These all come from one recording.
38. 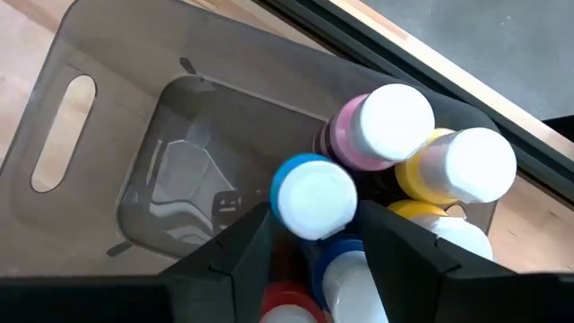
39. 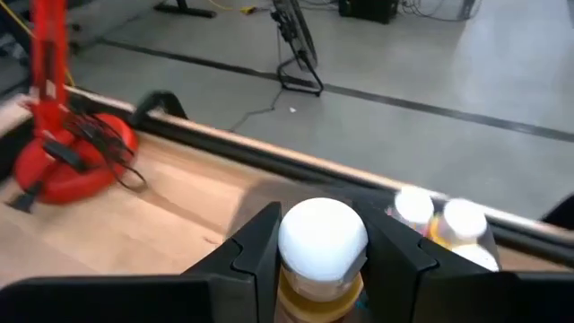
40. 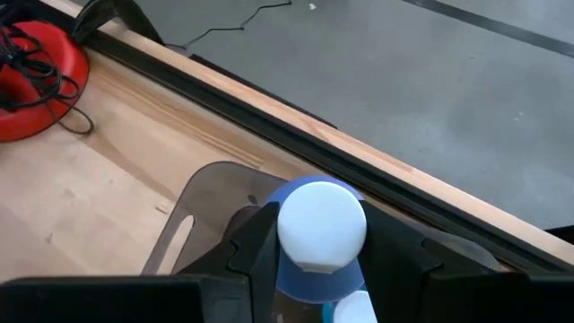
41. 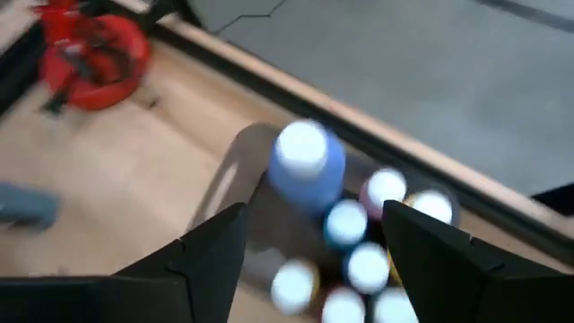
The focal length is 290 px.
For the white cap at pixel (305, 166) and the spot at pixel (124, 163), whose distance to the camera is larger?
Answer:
spot at pixel (124, 163)
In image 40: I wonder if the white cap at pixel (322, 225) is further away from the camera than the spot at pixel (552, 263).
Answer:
nope
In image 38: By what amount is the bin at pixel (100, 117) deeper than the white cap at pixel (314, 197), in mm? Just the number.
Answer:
100
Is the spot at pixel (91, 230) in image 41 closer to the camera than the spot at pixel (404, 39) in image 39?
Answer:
yep
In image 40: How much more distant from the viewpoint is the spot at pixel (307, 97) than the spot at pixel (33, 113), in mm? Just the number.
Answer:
984
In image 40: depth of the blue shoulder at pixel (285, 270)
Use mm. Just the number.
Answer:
107
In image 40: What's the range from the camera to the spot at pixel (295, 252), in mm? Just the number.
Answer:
87
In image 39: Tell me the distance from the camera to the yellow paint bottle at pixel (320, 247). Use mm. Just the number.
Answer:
88
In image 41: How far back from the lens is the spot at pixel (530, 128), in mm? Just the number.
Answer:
1148
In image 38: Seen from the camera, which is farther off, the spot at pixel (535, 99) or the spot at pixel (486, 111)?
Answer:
spot at pixel (535, 99)
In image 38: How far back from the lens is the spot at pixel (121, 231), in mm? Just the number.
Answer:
195
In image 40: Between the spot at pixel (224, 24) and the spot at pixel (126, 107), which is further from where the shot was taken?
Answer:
spot at pixel (224, 24)
